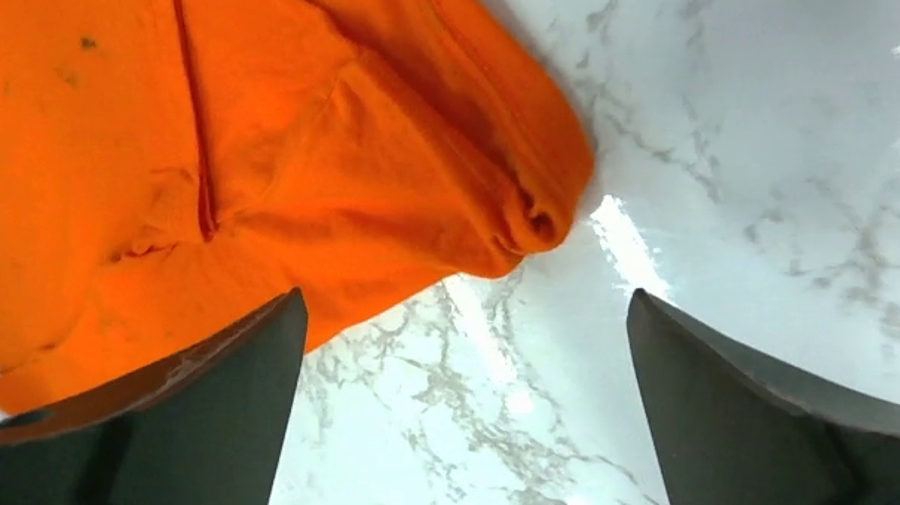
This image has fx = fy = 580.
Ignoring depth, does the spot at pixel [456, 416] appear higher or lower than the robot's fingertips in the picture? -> lower
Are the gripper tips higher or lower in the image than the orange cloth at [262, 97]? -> lower
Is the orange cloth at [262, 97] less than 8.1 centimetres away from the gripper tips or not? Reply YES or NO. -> NO
